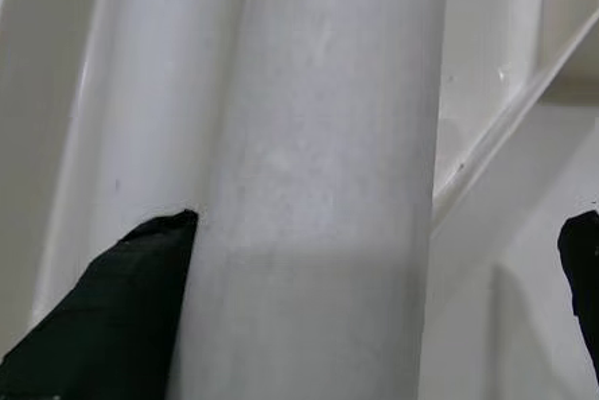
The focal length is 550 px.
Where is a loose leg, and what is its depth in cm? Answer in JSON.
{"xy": [322, 209], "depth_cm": 7.5}
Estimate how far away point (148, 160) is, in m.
0.118
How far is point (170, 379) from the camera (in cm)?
7.7
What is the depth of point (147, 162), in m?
0.118
